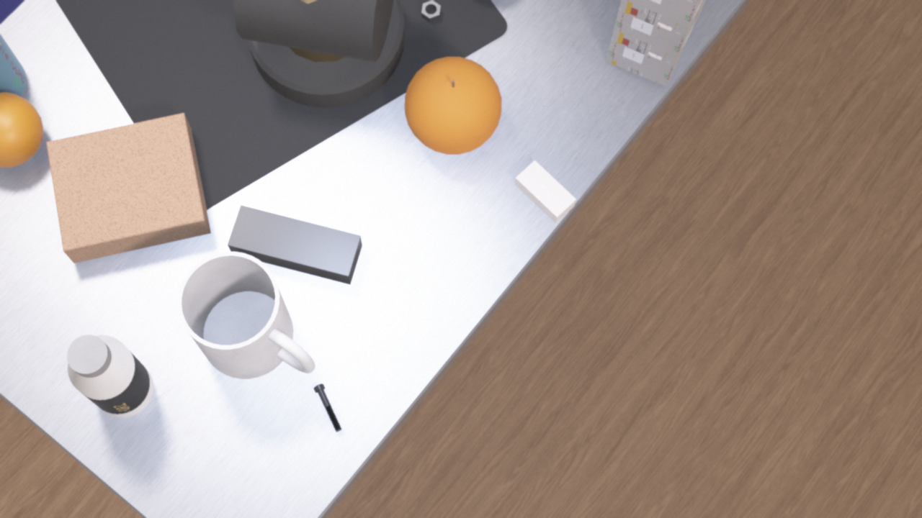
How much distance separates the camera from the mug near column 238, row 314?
43.7 inches
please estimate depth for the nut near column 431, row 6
47.2 inches
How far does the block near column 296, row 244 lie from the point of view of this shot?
43.6 inches
